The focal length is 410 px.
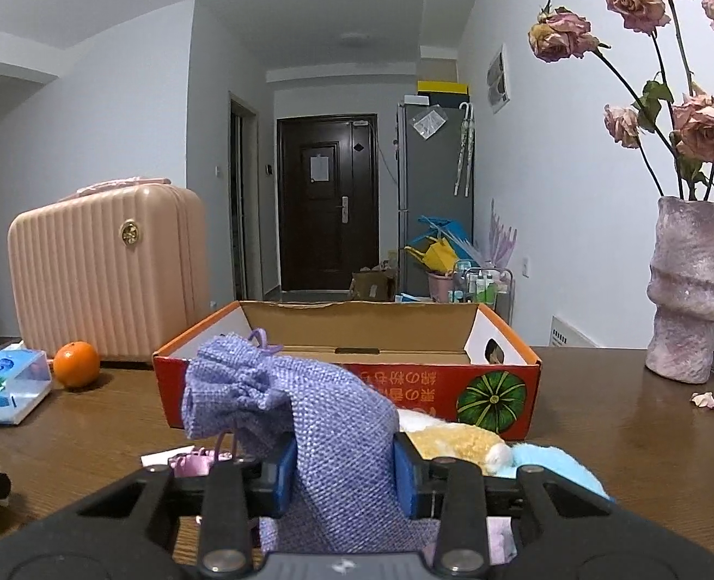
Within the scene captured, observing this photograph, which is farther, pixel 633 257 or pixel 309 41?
pixel 309 41

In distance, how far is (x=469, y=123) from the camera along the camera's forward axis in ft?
9.147

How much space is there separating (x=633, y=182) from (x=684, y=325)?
2.102 ft

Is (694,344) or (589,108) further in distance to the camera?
(589,108)

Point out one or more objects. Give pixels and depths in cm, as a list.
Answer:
- lilac burlap drawstring pouch (306, 422): 11.8 cm
- orange cardboard box (486, 389): 30.2 cm

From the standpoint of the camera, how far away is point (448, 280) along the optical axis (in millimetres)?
2529

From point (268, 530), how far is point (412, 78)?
16.250ft

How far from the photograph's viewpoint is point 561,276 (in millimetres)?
1370

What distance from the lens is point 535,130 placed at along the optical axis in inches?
61.52

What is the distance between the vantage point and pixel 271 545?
108 mm

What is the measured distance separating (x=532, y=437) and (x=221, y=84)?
3.550 meters

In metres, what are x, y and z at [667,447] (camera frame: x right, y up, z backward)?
(0.292, -0.132, -0.273)

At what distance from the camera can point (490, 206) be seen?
243.1 cm

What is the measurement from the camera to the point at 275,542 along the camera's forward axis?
0.108 m

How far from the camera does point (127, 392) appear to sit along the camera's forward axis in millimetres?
406

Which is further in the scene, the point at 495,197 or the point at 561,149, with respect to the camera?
the point at 495,197

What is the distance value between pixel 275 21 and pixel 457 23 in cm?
154.0

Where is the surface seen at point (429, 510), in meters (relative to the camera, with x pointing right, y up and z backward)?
(0.018, -0.054, -0.088)
